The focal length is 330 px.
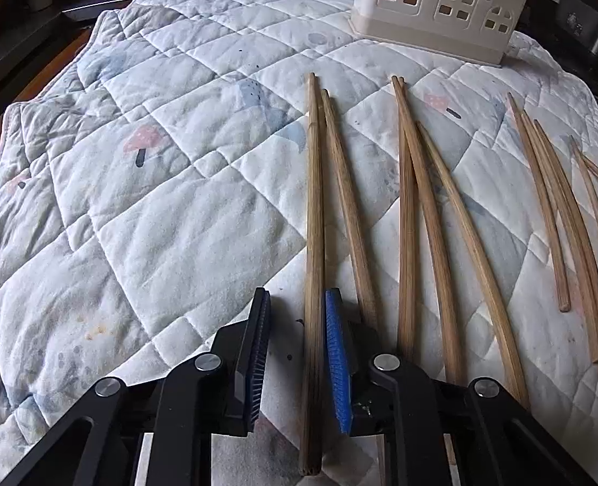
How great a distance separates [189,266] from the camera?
0.442ft

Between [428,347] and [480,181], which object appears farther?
[480,181]

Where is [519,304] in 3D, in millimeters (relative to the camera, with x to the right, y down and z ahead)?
(109, 33, 137)

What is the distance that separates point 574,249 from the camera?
15.7 cm

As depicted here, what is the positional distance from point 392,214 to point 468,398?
10.9cm

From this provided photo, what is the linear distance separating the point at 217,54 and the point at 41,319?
0.237 meters

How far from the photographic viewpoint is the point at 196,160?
169mm

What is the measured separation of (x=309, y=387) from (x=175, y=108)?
184 mm

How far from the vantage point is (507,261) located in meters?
0.151

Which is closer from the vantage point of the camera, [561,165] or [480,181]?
[480,181]

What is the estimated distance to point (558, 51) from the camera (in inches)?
22.42

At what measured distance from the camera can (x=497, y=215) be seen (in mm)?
169

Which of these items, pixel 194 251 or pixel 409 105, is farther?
pixel 409 105

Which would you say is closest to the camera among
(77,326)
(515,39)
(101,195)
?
(77,326)

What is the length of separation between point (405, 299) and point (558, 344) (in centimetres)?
9.2

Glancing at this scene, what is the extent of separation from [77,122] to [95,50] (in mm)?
143

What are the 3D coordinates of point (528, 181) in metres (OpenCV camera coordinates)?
(0.162, -0.039, 0.190)

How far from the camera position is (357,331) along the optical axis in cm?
9.6

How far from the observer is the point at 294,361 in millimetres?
117

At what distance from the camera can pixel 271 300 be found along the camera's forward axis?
130mm

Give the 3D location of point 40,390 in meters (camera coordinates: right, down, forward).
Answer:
(-0.104, 0.063, 0.094)

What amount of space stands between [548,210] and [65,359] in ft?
0.892

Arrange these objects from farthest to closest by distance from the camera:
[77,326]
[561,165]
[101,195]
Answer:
1. [561,165]
2. [101,195]
3. [77,326]
